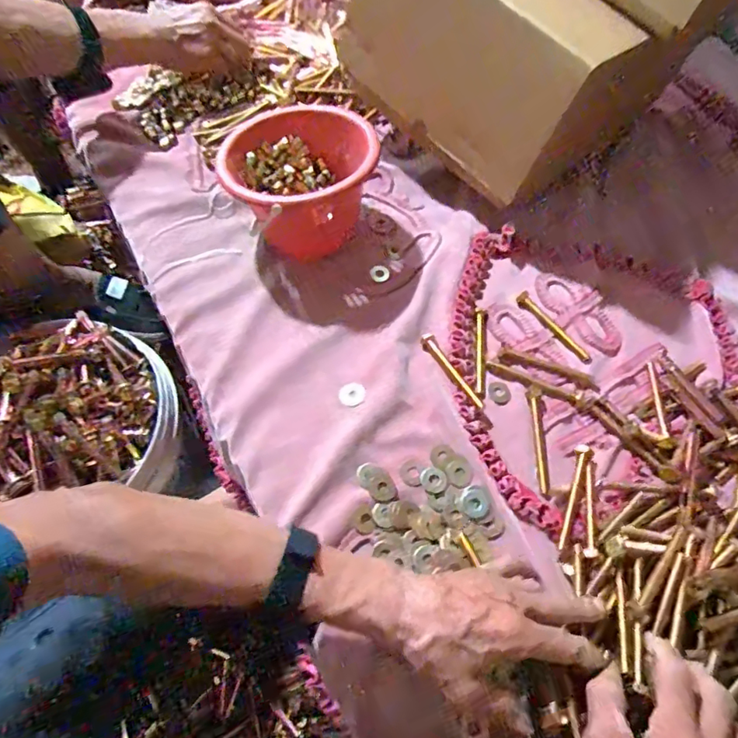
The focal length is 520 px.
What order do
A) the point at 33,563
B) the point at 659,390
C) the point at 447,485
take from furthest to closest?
the point at 659,390 → the point at 447,485 → the point at 33,563

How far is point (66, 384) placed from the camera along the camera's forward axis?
62.2 centimetres

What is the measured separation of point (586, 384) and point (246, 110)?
0.589 meters

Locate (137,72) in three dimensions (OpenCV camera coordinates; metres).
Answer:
(-0.326, -0.416, 0.729)

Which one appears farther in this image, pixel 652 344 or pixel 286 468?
pixel 652 344

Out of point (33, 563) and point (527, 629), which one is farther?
point (527, 629)

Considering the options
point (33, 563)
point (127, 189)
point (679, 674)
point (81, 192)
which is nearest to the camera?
point (33, 563)

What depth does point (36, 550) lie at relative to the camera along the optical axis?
29.7 centimetres

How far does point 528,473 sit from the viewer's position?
0.509 metres

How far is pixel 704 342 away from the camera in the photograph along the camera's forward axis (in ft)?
1.907

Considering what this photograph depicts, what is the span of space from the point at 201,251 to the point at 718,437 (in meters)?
0.604

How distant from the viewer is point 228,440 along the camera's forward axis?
527 mm

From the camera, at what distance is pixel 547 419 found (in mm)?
533

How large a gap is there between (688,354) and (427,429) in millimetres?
313

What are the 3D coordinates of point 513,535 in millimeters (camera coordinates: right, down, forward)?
(133, 154, 480)

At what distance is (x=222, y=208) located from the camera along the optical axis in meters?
0.666

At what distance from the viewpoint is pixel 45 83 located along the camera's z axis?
712mm

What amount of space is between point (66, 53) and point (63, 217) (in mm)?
261

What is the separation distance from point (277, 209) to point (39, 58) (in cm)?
42.9

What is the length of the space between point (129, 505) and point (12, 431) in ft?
1.244

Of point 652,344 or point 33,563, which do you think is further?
point 652,344

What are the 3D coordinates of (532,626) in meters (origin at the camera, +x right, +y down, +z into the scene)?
(0.115, 0.181, 0.366)

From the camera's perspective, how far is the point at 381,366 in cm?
55.9
